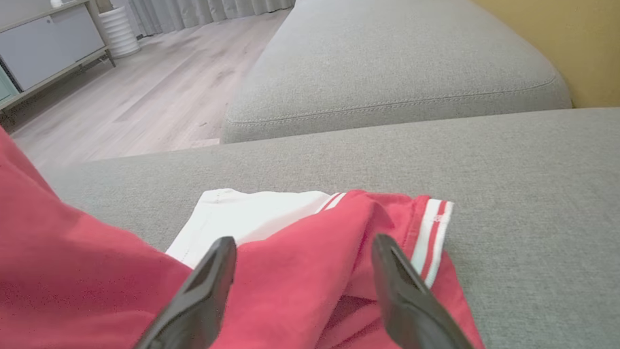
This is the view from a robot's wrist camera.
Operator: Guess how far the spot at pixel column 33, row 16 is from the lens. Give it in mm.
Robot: 2087 mm
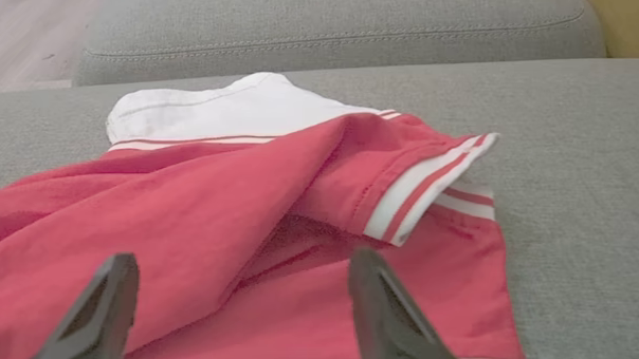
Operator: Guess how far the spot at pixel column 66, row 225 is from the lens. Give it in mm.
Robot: 183 mm
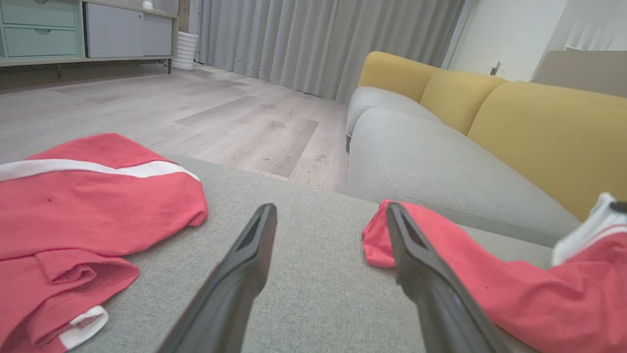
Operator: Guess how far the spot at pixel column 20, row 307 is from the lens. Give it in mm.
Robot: 153 mm
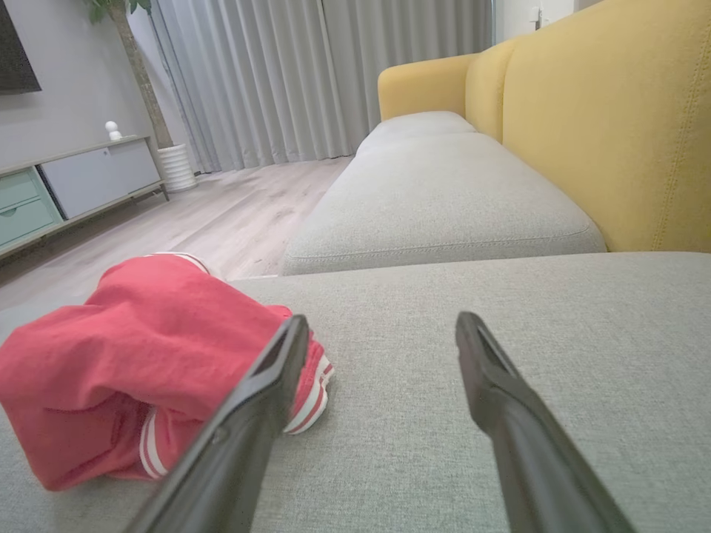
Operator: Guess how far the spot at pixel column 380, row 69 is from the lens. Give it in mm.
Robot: 3372 mm
